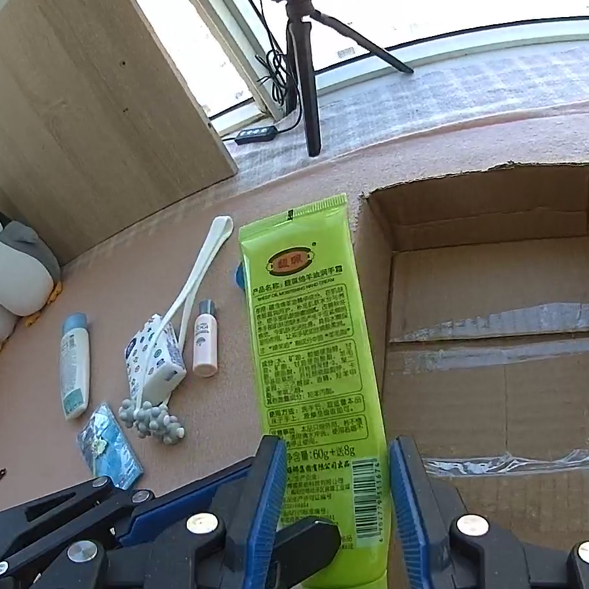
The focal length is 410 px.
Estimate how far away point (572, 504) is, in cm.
17.9
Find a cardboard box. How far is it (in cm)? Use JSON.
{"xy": [528, 357], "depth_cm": 22.9}
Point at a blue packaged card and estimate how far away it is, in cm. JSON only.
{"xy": [105, 449], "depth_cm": 33.4}
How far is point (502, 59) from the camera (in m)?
0.40
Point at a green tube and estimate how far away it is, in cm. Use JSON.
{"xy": [313, 366], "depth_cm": 13.3}
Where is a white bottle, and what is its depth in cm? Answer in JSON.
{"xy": [73, 334], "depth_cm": 41.5}
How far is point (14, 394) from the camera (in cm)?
48.4
